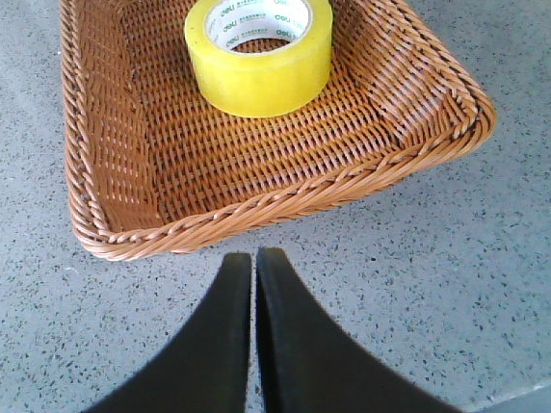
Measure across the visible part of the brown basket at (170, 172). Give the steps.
Actual size ~ 25.3 cm
Opposite edges: (65, 106), (480, 91)
Size in pixels = sqrt((480 - 65)**2 + (106 - 91)**2) = 415 px
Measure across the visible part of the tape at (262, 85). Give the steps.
Actual size ~ 10.1 cm
Opposite edges: (188, 47), (330, 47)
Size in pixels = 330 - 188 = 142 px
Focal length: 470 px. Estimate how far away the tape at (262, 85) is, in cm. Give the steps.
Distance = focal length * actual size / size in pixels = 470 * 10.1 / 142 = 33.4 cm
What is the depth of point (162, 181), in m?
0.33
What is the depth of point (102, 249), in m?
0.23
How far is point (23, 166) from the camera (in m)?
0.36
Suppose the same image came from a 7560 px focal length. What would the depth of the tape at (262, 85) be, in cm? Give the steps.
Distance = focal length * actual size / size in pixels = 7560 * 10.1 / 142 = 537.7 cm
